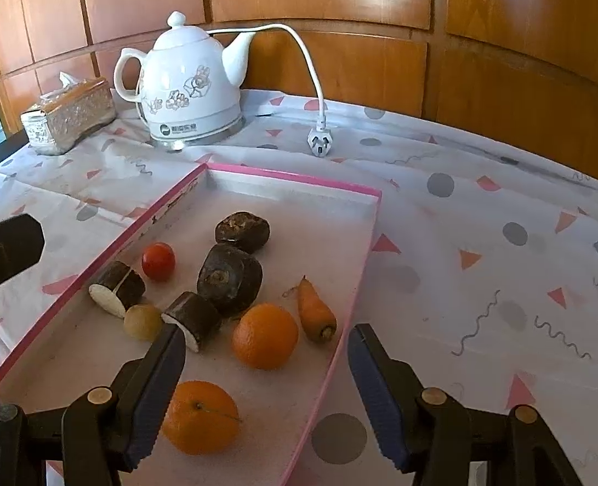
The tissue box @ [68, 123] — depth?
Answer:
~0.478 metres
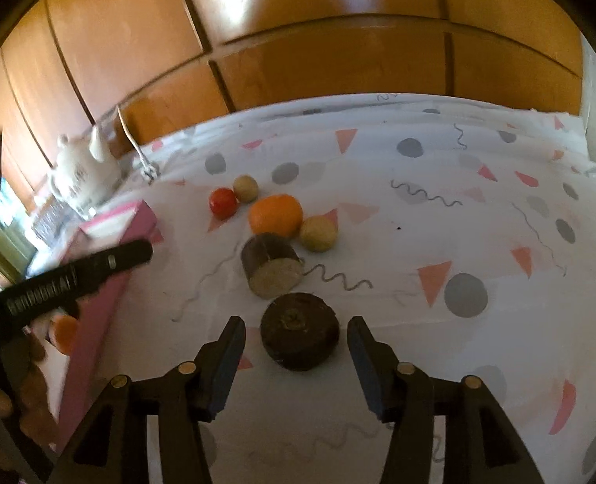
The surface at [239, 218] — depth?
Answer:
~0.218 metres
